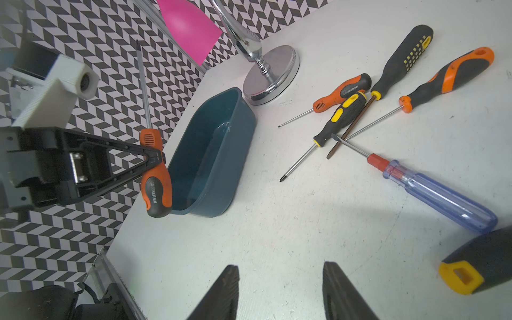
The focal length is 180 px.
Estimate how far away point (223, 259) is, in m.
0.261
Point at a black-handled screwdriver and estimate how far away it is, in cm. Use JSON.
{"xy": [415, 43], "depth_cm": 20.9}
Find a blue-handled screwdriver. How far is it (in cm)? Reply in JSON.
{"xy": [457, 207], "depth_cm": 13.8}
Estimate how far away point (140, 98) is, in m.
0.580
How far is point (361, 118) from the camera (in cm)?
23.5
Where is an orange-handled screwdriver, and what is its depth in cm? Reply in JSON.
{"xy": [360, 82], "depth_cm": 23.3}
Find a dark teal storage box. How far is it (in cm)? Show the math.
Location: (233, 118)
Endpoints: (191, 213), (229, 88)
Apparent size = sqrt((229 - 191)**2 + (213 - 88)**2) = 131 px
Real size ~ 23.2 cm
Depth = focal length * real size / apparent size = 180 * 23.2 / 131 = 31.9 cm
